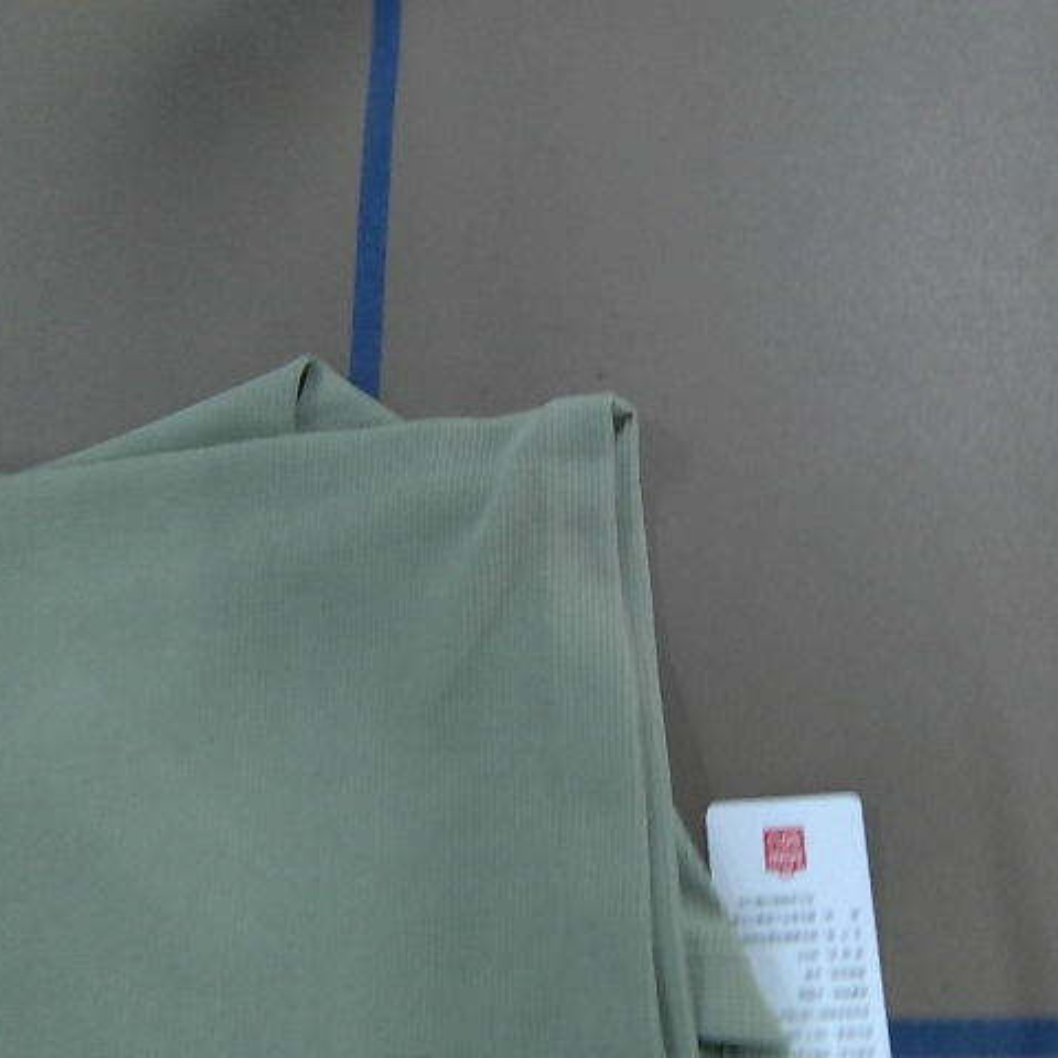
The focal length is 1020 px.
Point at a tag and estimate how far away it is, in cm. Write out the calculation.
Position in the image: (790, 865)
Opposite edges: (741, 937), (874, 921)
Apparent size = √((874 − 741)² + (937 − 921)²) = 134 px
Physical size ≈ 3.4 cm
Distance = focal length × physical size / apparent size = 1020 × 3.4 / 134 = 25.9 cm
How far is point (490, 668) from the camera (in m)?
0.283
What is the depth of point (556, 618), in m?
0.282
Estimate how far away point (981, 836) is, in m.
0.261
